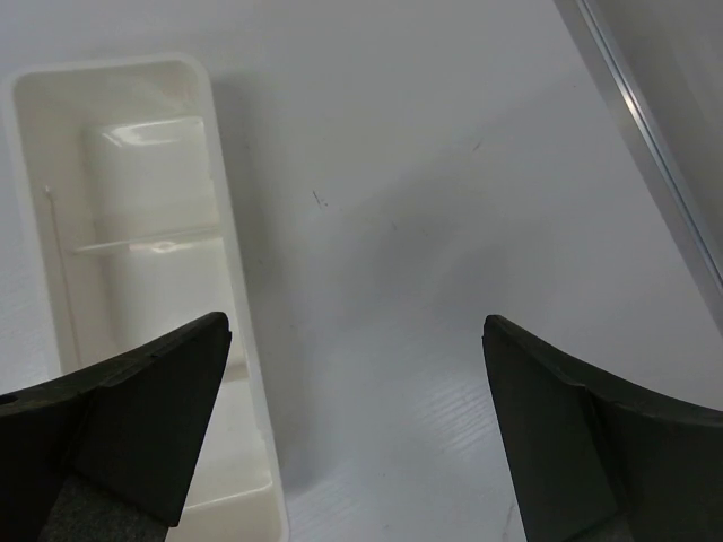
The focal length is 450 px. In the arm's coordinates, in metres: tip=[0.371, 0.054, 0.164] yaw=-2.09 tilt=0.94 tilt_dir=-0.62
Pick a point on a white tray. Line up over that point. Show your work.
White tray: at (114, 140)
Where the gripper would land: (334, 309)
Error right in the image ≈ -0.140 m
Error up in the image ≈ 0.106 m
Image right, in the arm's axes = (cos(yaw), sin(yaw)) = (cos(-2.09), sin(-2.09)) = (-0.496, -0.868)
Image up, in the arm's axes = (-sin(yaw), cos(yaw)) = (0.868, -0.496)
Move = error right * image right + error up * image up = -0.140 * (-0.496, -0.868) + 0.106 * (0.868, -0.496) = (0.161, 0.069) m
New position = tip + move = (0.371, 0.054) + (0.161, 0.069) = (0.532, 0.123) m
Length of the move = sqrt(0.161^2 + 0.069^2) = 0.175 m
Already lined up (within 0.02 m)? 0.175 >= 0.02, so no
